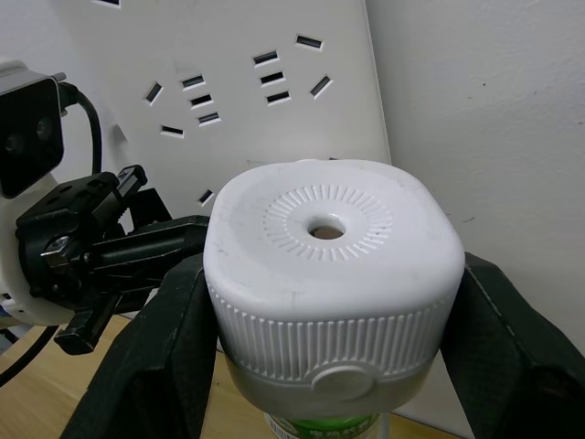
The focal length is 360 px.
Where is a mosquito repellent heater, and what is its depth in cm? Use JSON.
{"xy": [327, 274], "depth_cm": 6.7}
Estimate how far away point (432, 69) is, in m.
0.129
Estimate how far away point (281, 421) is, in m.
0.089
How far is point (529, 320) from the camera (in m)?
0.063
